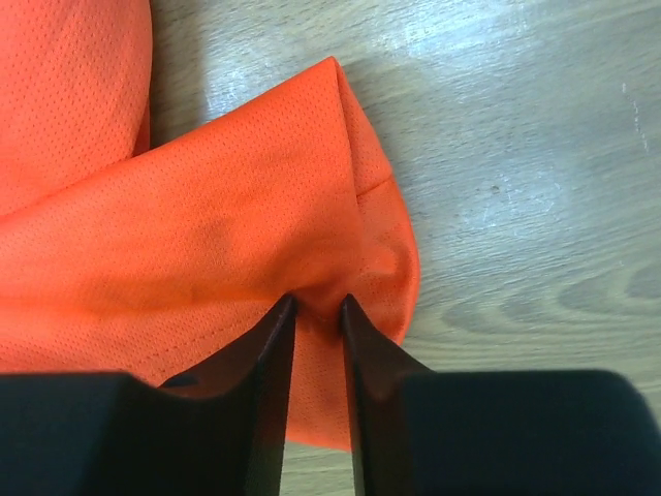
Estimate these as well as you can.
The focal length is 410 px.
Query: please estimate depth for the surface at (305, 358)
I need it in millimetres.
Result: 147
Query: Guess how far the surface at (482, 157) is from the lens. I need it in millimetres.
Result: 132
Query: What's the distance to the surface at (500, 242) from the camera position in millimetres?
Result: 142
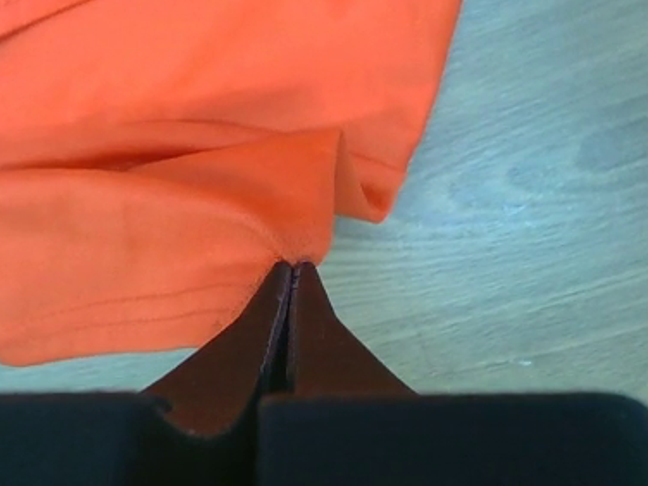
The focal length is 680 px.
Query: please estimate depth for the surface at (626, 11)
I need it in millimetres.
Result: 209
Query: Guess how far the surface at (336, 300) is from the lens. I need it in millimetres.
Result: 234
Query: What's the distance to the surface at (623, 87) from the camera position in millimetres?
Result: 216
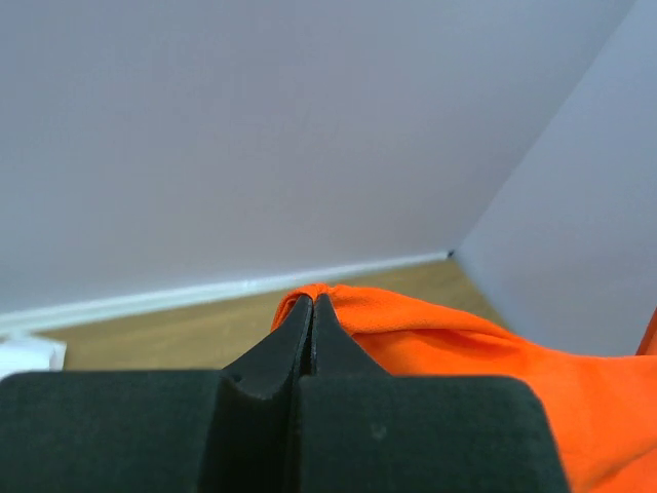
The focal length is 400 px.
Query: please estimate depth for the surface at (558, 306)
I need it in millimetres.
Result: 826
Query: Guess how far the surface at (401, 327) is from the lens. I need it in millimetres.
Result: 173
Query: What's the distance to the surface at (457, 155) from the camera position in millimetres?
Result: 753
